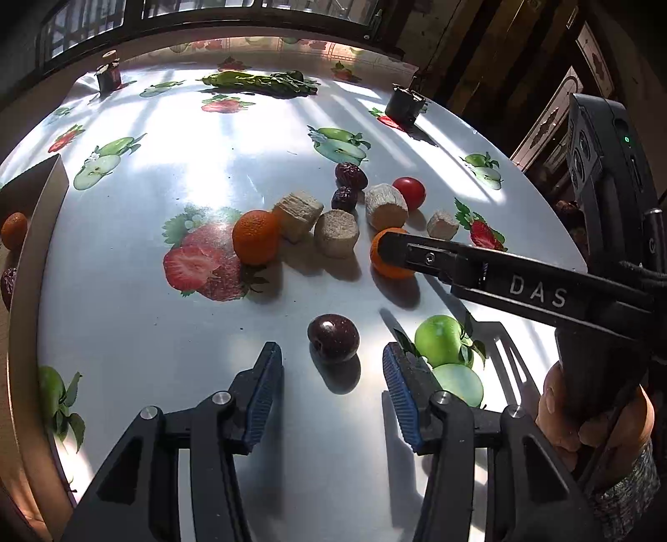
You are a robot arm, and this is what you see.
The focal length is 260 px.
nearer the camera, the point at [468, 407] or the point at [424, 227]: the point at [468, 407]
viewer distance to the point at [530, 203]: 30.4 centimetres
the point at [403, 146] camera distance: 30.8 centimetres
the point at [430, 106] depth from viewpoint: 46.6 centimetres
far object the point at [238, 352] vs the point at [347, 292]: the point at [347, 292]
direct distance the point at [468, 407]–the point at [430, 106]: 63.1 centimetres
